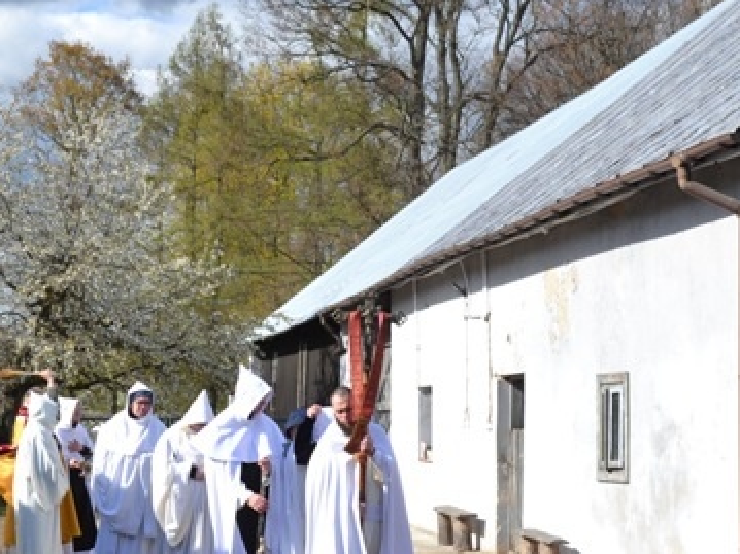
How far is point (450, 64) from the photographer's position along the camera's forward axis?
136 ft

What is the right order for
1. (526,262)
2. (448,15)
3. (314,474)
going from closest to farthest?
(314,474)
(526,262)
(448,15)

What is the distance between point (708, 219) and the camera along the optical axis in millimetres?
13504

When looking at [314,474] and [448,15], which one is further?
[448,15]

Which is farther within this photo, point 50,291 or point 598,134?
point 50,291

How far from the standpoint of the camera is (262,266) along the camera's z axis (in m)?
43.8

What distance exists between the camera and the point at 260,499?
40.6ft

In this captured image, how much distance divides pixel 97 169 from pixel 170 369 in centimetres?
363

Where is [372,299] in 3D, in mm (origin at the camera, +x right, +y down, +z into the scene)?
(30, 353, 26436)

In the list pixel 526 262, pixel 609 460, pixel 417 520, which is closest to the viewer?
pixel 609 460

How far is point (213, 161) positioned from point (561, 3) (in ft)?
32.7

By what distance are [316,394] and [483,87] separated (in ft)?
36.9

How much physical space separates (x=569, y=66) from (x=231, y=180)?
30.2ft

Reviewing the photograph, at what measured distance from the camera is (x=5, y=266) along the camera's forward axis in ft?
88.6

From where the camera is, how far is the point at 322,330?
32.7 meters

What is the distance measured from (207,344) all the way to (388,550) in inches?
681

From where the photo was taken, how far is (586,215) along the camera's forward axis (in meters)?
16.2

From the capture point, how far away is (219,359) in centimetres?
2876

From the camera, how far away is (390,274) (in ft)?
80.0

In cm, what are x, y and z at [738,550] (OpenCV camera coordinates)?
(271, 202, 1265)

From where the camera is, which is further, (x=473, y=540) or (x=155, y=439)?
(x=473, y=540)

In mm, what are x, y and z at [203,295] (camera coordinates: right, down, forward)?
(-2877, 320, 29117)

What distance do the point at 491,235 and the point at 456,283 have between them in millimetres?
3370
